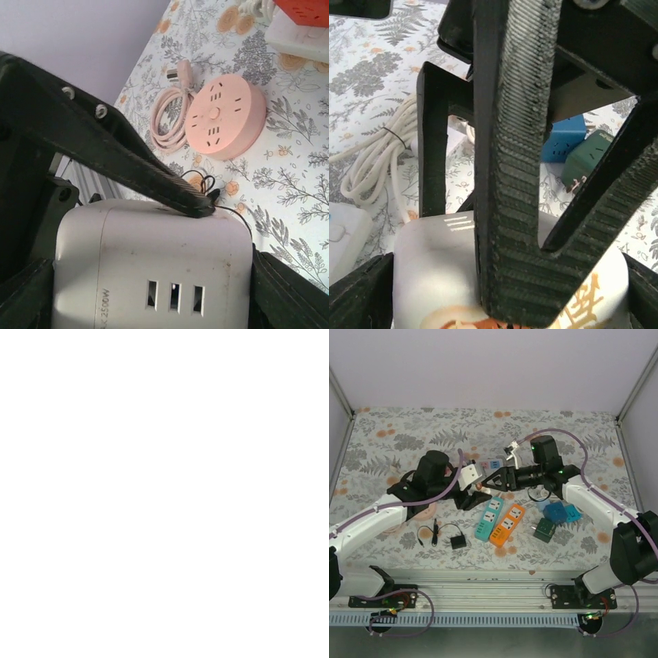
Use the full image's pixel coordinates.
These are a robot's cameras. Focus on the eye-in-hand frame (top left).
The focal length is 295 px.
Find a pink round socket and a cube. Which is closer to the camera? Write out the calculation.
Pink round socket: at (226, 116), depth ≈ 33.5 cm
Cube: at (158, 247), depth ≈ 8.2 cm
Compare the depths: 8.2 < 33.5
Answer: cube
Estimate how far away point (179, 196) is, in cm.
9.2
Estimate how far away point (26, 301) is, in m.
0.075
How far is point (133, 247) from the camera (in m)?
0.083
